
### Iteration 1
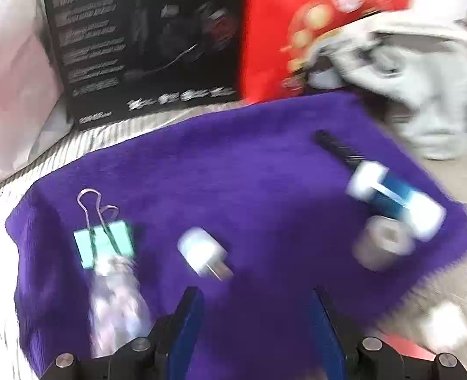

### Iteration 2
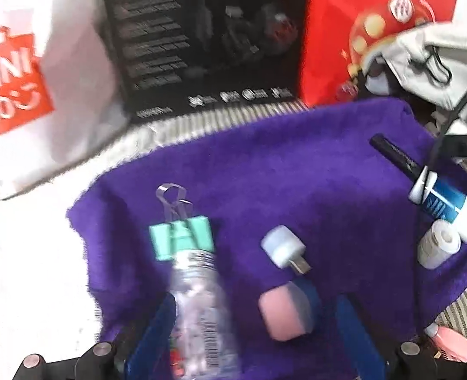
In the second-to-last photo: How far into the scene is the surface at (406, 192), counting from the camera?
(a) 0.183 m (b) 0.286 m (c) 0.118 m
a
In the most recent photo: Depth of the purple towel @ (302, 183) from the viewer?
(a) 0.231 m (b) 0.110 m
a
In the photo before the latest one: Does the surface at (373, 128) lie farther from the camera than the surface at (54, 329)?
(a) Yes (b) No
a
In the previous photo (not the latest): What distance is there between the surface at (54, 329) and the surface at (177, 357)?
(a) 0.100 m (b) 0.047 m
a
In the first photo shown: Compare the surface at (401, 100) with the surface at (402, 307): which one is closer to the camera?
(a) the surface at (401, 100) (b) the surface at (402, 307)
b
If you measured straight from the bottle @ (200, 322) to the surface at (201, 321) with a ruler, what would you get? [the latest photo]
0.001 m
